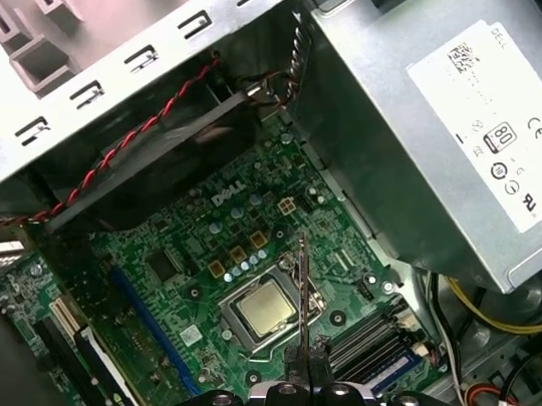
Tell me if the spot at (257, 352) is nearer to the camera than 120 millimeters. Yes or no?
No
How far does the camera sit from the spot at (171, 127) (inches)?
Roughly 6.0 inches
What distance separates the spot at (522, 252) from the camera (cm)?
Roughly 15.0 centimeters
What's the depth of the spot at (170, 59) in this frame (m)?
Roughly 0.138 meters
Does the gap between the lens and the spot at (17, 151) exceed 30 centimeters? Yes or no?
No
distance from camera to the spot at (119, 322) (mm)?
Roughly 243 millimeters
